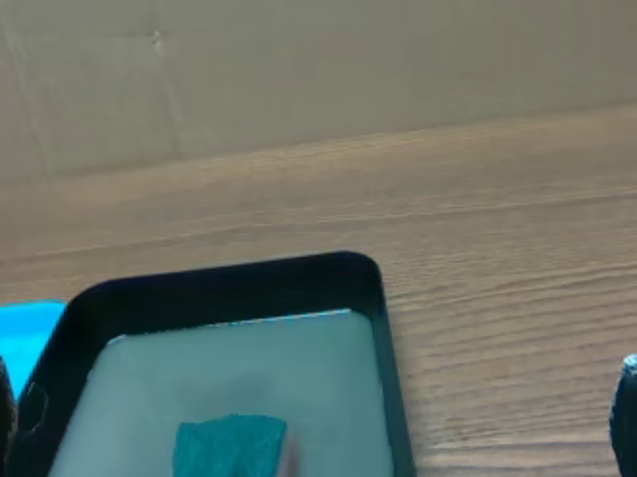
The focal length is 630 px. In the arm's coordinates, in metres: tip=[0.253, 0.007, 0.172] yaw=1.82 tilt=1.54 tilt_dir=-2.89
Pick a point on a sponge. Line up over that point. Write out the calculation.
Sponge: at (228, 460)
Spot straight below the gripper: below the image
Gap right in the image ≈ -0.057 m
Gap up in the image ≈ 0.112 m
Image right, in the arm's axes = (cos(yaw), sin(yaw)) = (cos(1.82), sin(1.82)) = (-0.247, 0.969)
Image up, in the arm's axes = (-sin(yaw), cos(yaw)) = (-0.969, -0.247)
Move = gap right × image right + gap up × image up = -0.057 × (-0.247, 0.969) + 0.112 × (-0.969, -0.247) = (-0.094, -0.083) m
New position = tip + move = (0.253, 0.007) + (-0.094, -0.083) = (0.159, -0.076) m
Distance to move = √((-0.094)² + (-0.083)²) = 0.125 m
Lined up before moving (within 0.02 m)? 0.125 ≥ 0.02, so no
